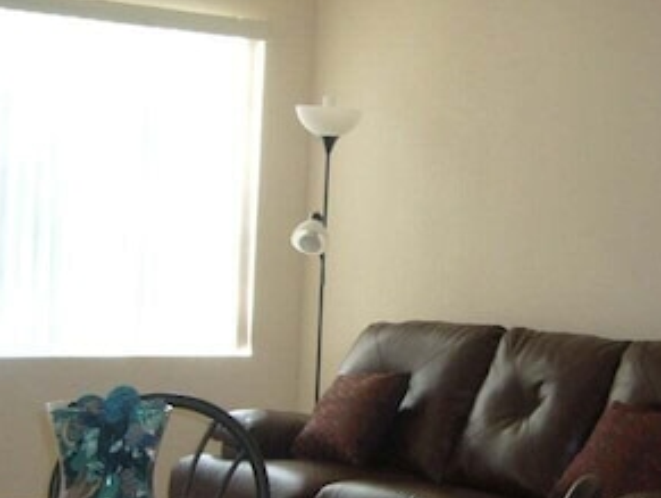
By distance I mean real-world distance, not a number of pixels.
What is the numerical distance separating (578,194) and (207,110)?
74.2 inches

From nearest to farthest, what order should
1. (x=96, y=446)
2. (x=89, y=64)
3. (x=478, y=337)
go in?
(x=96, y=446) < (x=478, y=337) < (x=89, y=64)

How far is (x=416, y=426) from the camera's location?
487 cm

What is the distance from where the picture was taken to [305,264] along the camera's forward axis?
21.2ft

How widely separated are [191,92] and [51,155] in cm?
72

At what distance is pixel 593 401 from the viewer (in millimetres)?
4443

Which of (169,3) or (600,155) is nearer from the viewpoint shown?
(600,155)

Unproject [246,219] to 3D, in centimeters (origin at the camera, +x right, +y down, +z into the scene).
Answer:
(-37, -13, 637)

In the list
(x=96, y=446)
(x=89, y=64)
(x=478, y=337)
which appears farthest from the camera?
(x=89, y=64)

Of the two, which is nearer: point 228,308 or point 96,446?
point 96,446

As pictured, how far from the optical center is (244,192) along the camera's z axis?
6.36m

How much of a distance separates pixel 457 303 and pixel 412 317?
11.0 inches

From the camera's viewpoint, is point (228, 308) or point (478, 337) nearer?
point (478, 337)

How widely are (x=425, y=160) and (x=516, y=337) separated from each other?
45.8 inches

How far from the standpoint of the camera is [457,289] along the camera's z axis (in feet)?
18.4

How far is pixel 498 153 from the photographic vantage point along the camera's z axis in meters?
5.44

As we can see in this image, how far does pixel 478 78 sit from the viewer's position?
18.2ft

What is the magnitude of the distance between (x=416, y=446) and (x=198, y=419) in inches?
60.4

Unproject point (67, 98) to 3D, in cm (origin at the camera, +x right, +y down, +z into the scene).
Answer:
(-107, -61, 588)

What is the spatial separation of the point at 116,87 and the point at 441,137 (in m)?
1.39

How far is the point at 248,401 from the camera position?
630cm

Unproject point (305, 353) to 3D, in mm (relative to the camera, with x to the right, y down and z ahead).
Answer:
(-112, 473, 6436)

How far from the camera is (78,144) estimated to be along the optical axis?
5.91m
